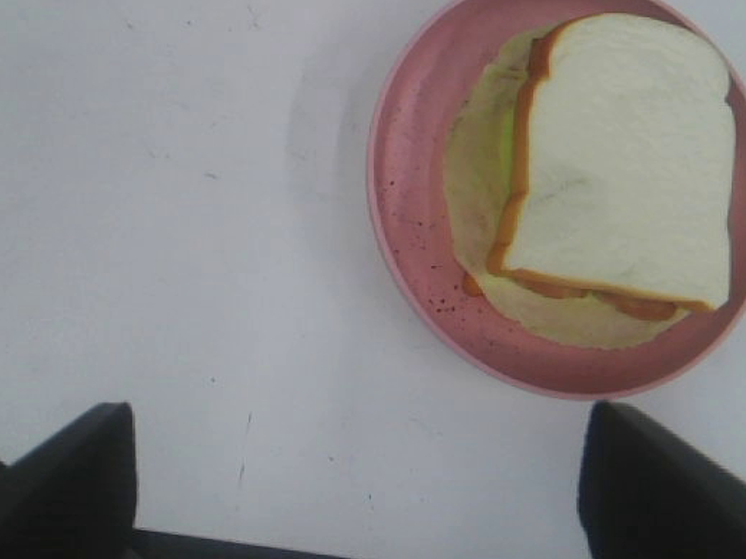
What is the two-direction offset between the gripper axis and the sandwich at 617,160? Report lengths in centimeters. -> 12.0 right, 0.1 up
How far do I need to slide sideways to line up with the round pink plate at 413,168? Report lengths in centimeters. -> 3.1 right
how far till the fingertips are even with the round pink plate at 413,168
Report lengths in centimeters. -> 25.3
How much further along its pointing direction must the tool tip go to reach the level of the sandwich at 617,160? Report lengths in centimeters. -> 21.9
